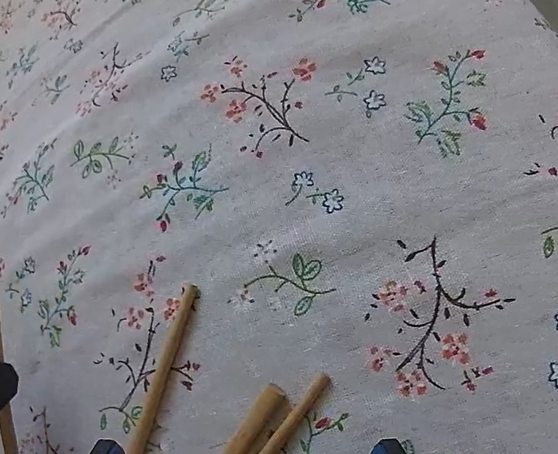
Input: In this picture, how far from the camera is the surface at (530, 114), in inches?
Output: 5.9 in
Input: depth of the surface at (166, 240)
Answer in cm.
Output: 18.8 cm
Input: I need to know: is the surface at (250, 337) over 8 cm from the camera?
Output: Yes
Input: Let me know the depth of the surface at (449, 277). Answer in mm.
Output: 146 mm
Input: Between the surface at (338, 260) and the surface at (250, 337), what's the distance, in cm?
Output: 4.5 cm
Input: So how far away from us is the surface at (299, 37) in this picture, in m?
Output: 0.193 m
